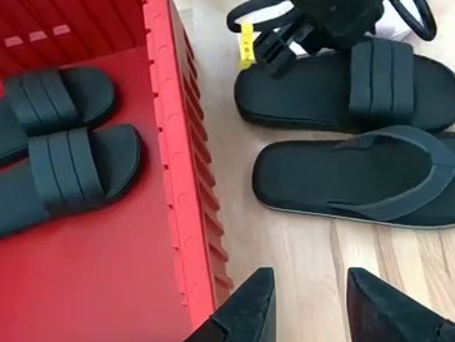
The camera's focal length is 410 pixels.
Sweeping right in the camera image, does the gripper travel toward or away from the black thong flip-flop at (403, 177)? Toward.
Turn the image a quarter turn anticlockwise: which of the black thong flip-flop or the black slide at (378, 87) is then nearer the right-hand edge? The black thong flip-flop.
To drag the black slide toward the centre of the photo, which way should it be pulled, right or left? Left.
